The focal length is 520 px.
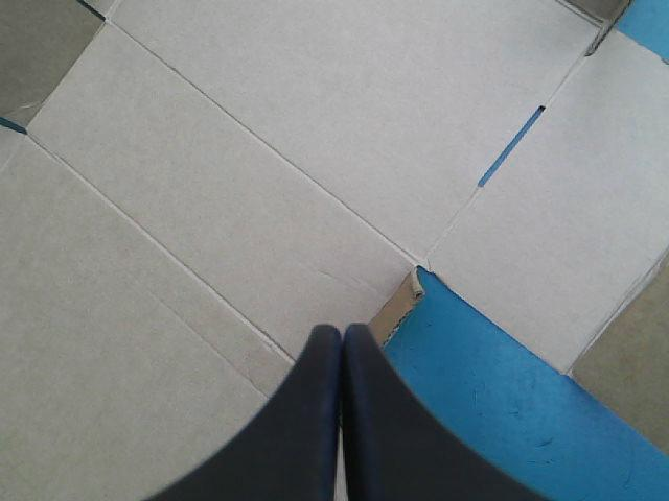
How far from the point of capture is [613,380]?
0.973ft

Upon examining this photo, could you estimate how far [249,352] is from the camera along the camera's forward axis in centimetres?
33.8

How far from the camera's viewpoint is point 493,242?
314 mm

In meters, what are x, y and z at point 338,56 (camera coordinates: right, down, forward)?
(0.003, -0.112, 0.340)

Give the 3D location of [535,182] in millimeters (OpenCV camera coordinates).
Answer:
(121, -27, 312)

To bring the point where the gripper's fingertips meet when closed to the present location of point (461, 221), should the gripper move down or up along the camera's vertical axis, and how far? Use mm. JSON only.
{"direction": "up", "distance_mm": 35}

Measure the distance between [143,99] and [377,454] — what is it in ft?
1.138

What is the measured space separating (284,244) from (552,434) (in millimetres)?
196

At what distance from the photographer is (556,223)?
30.8 centimetres

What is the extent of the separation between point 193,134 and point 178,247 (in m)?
0.079

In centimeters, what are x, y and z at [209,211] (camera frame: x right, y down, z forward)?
(-8.4, -1.0, 35.0)

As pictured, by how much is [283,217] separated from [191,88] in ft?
0.369

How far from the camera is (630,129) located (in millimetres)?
303

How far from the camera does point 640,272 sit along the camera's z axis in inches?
11.74

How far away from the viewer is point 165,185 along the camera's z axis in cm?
35.7

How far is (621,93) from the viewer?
1.003ft

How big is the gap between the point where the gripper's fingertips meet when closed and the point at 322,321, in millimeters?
210

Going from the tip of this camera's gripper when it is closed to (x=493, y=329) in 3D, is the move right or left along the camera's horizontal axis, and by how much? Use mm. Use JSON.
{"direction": "right", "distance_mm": 95}

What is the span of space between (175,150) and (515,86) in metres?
0.227

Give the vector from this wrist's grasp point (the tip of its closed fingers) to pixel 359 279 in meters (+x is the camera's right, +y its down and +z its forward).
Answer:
(0.015, 0.002, 0.206)

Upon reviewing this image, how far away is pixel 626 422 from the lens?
0.295 meters

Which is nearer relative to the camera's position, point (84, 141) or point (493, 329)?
point (493, 329)

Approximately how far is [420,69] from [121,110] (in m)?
0.209

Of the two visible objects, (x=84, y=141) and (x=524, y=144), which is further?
(x=84, y=141)

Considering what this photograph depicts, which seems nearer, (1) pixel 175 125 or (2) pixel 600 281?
(2) pixel 600 281
